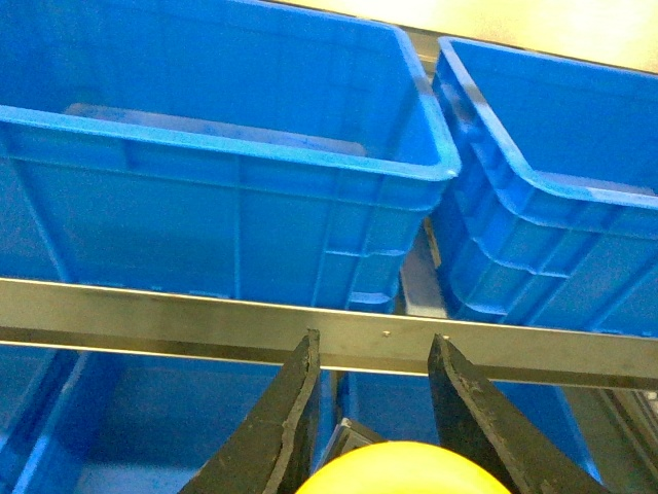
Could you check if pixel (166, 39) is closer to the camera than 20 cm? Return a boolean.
False
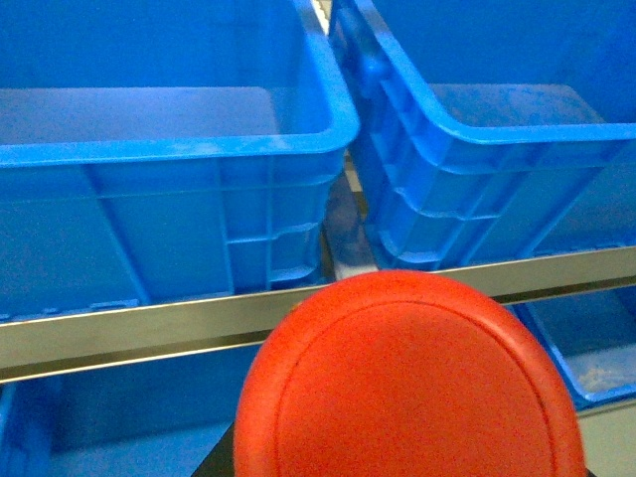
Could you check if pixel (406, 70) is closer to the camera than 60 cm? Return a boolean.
True
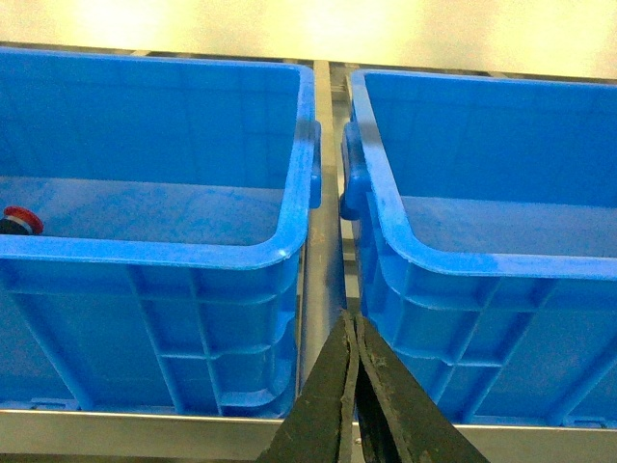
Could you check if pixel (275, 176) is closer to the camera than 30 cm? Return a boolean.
False
